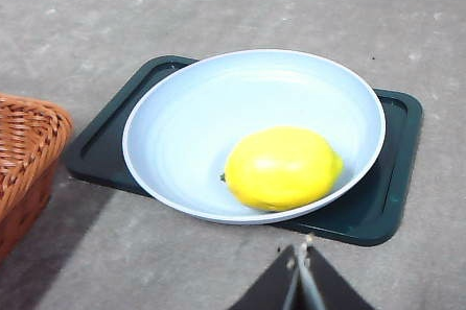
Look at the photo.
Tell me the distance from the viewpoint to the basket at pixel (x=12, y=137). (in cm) Somewhere near 35.4 cm.
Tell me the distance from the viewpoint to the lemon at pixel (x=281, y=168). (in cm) Somewhere near 29.2 cm.
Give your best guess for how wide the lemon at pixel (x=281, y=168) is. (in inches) About 2.9 in.
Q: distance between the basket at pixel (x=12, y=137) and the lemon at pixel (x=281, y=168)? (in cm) Best guess: 21.4 cm.
